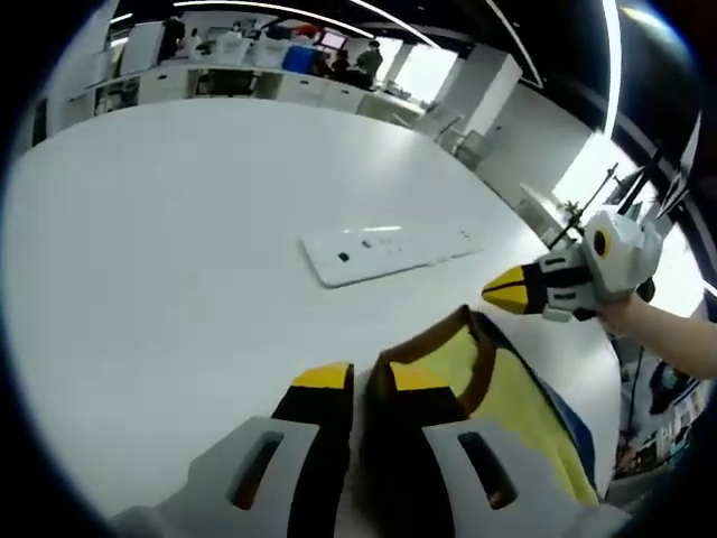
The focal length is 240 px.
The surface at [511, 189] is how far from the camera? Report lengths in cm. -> 396.5
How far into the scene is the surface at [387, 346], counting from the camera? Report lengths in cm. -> 17.0
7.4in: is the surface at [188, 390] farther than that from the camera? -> No.
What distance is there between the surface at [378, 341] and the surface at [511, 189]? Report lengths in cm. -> 498.9
